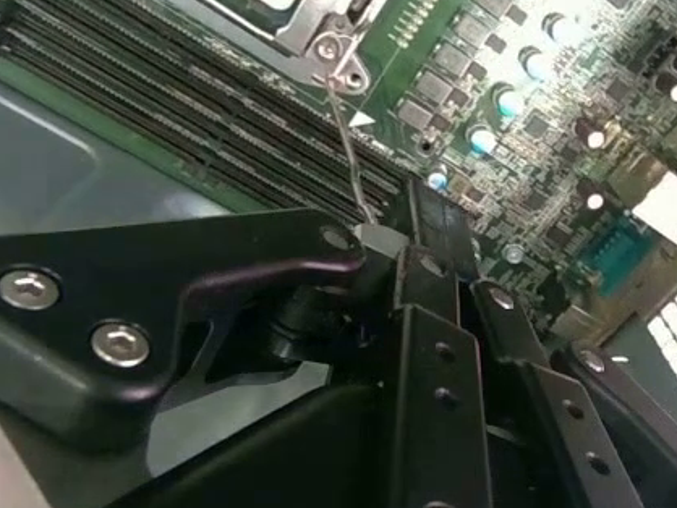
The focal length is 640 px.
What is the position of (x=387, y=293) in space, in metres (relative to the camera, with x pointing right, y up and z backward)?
(0.009, -0.007, -0.113)

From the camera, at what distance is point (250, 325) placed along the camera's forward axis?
10.7 cm

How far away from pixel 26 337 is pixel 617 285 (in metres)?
0.204

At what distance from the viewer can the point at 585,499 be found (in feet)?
0.242

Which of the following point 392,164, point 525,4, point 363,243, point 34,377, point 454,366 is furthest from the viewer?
point 392,164

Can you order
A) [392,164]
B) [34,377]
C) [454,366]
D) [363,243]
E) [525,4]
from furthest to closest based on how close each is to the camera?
[392,164] → [525,4] → [363,243] → [454,366] → [34,377]

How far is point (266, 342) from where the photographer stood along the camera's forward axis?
0.108 metres

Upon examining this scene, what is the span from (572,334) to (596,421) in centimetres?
13.7

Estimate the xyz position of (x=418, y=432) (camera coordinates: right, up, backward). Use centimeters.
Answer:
(0.9, -2.1, -7.4)

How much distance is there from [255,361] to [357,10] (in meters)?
0.129

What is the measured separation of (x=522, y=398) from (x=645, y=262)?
0.480 ft

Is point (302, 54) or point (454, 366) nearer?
point (454, 366)

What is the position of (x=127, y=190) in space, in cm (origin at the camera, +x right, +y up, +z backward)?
(-7.2, 2.2, -22.5)

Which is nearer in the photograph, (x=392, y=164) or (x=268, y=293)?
(x=268, y=293)

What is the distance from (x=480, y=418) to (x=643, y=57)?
16.5 cm

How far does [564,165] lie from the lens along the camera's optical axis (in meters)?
0.218

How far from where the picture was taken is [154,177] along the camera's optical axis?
9.00 inches

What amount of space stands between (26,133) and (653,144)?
0.690 ft

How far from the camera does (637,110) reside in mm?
207

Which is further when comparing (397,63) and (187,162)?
(187,162)

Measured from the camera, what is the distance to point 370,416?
0.276 feet

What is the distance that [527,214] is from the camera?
0.748 feet

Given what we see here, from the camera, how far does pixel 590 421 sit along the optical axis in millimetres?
90
